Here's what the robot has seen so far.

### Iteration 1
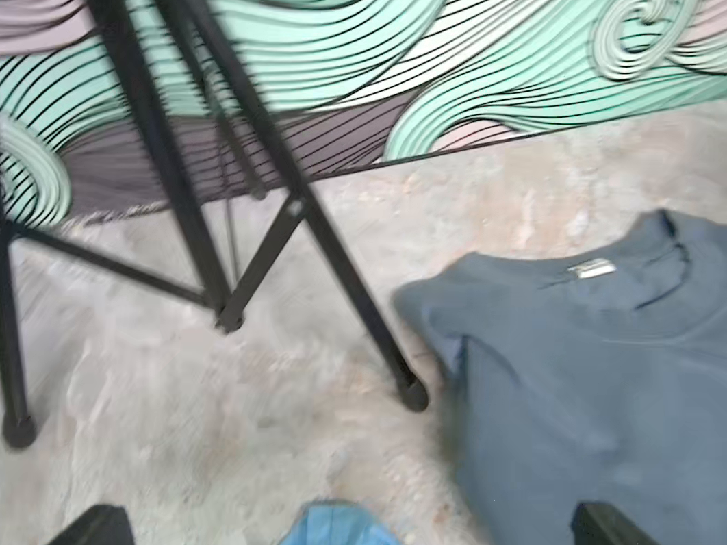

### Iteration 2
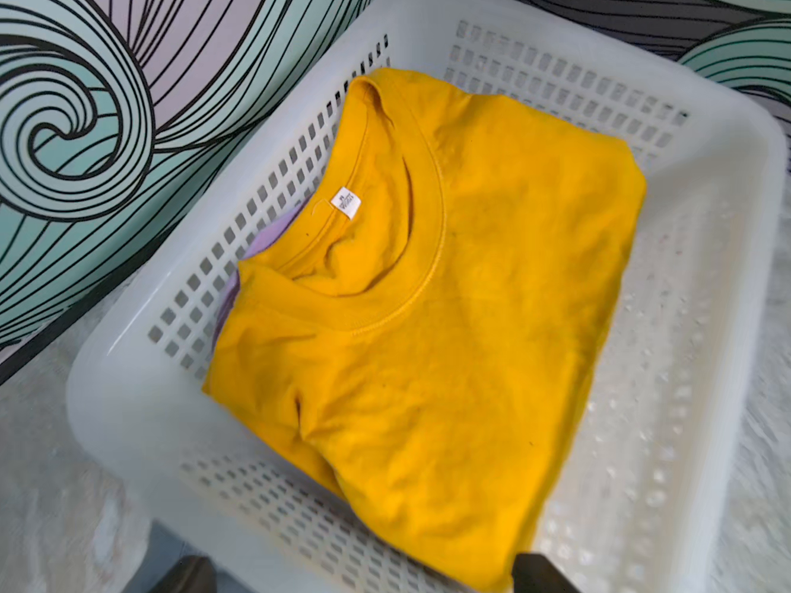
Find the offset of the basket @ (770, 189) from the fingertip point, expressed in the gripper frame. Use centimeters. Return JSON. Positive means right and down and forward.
{"right_cm": 22.2, "down_cm": -6.0, "forward_cm": 16.7}
